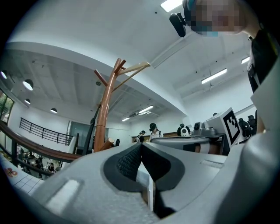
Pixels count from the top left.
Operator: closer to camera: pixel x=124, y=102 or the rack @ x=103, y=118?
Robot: The rack @ x=103, y=118
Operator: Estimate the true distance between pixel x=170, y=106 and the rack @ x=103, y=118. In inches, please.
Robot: ~83.4 inches
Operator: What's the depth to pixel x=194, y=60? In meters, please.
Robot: ~1.632 meters
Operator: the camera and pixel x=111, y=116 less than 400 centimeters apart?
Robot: No
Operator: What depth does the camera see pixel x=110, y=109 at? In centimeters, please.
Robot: ~455.0 centimeters
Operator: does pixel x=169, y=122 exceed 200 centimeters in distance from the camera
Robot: Yes
